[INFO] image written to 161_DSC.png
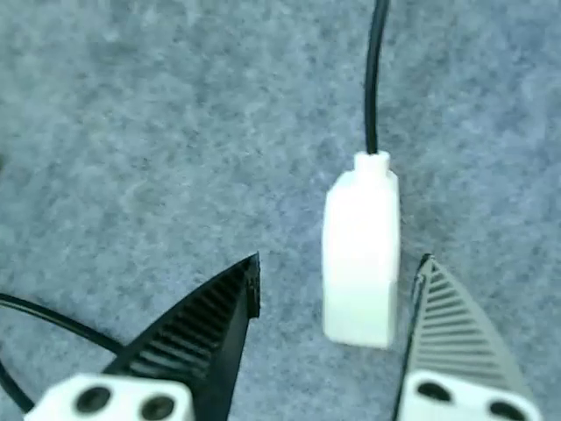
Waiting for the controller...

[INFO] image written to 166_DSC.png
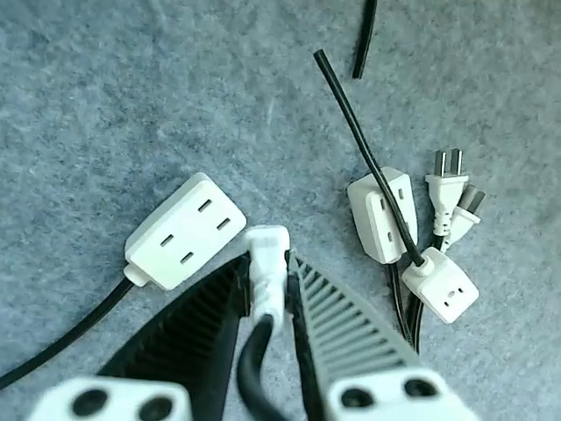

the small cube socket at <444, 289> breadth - 3.0 centimeters
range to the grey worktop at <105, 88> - 16.0 centimeters
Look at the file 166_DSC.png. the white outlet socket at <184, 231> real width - 3.4 centimeters
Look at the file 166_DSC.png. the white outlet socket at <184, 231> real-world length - 5.9 centimeters
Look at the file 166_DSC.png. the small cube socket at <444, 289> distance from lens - 24.2 centimeters
